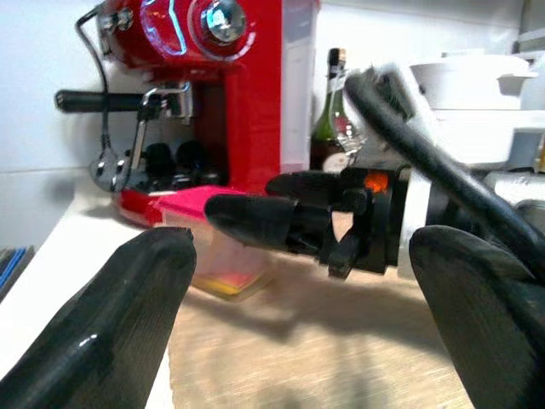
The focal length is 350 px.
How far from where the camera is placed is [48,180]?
53.7 cm

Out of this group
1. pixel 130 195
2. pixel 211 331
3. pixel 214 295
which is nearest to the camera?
pixel 211 331

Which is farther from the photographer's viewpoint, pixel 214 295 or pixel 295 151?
pixel 295 151

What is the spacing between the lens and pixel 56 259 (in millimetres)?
336

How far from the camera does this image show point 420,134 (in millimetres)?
75

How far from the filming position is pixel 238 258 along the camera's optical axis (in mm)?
258

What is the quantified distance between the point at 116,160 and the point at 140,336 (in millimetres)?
401

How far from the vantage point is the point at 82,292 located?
65 mm

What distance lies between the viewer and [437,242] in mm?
90

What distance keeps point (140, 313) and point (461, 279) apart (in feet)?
0.224

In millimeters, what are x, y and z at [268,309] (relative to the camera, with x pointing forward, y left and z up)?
(245, 7, -73)

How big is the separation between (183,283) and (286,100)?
1.260 feet

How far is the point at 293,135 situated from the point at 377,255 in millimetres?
295

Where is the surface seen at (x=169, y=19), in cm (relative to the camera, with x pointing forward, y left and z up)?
(35.5, 11.3, 19.5)

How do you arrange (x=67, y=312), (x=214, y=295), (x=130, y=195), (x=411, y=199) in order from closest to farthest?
(x=67, y=312), (x=411, y=199), (x=214, y=295), (x=130, y=195)

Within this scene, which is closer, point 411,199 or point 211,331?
point 411,199

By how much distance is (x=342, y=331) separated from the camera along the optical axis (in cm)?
22.0

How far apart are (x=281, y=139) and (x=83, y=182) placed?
0.342m

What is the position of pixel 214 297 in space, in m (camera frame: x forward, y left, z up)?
(0.261, 0.048, -0.069)

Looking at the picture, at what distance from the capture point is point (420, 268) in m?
0.098

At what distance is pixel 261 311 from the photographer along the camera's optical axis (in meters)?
0.243

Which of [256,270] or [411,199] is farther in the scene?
[256,270]

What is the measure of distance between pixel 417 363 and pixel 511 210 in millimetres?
154
